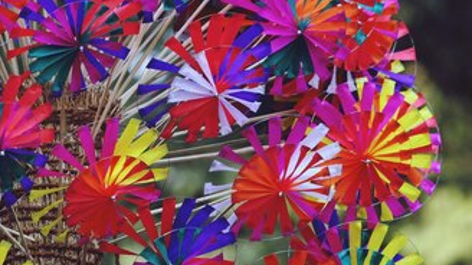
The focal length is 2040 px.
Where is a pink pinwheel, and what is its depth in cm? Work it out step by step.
Pixel: (382, 149)
Endpoints: (369, 79), (395, 218)
Apparent size = sqrt((395 - 369)**2 + (218 - 79)**2) = 141 px
Actual size ~ 19.1 cm
Depth = focal length * actual size / apparent size = 2040 * 19.1 / 141 = 276.3 cm
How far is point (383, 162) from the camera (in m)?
2.758
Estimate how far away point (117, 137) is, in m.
2.682
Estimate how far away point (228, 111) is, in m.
2.682
